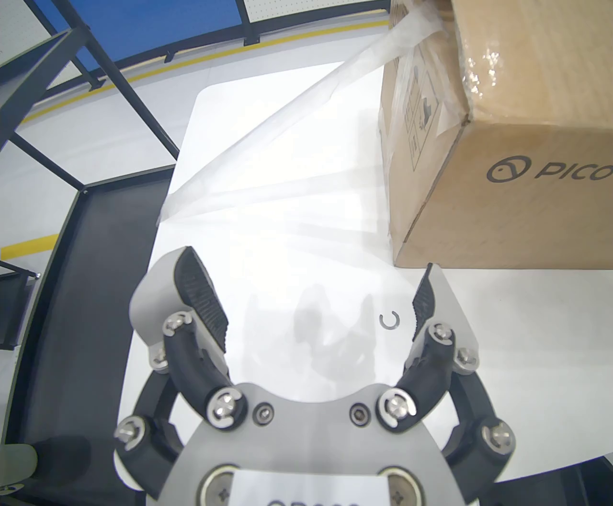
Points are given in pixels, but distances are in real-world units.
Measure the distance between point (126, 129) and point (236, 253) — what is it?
185.7 cm

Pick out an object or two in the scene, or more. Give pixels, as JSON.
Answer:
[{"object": "small C-shaped ring", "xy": [388, 320]}]

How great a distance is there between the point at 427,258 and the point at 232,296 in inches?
7.90

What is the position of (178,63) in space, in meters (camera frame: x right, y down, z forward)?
(-1.093, -1.552, 1.764)

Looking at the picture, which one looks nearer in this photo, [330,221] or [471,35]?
[471,35]

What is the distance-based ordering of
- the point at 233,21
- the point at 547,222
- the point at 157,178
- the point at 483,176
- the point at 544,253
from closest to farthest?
the point at 483,176 → the point at 547,222 → the point at 544,253 → the point at 157,178 → the point at 233,21

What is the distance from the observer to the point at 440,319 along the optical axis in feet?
0.283

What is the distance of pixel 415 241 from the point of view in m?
0.181

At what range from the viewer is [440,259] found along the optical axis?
8.15 inches

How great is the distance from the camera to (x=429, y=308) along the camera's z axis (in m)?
0.097

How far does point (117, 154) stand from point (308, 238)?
1.729 metres

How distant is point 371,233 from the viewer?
255 mm

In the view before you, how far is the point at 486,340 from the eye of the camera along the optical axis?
19.6 centimetres

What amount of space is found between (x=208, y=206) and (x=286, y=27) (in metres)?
2.242

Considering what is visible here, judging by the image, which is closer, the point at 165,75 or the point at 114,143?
the point at 114,143

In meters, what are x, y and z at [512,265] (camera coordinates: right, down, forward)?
(0.190, 0.011, 0.209)

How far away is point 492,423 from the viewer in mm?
61

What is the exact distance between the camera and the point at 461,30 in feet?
0.313
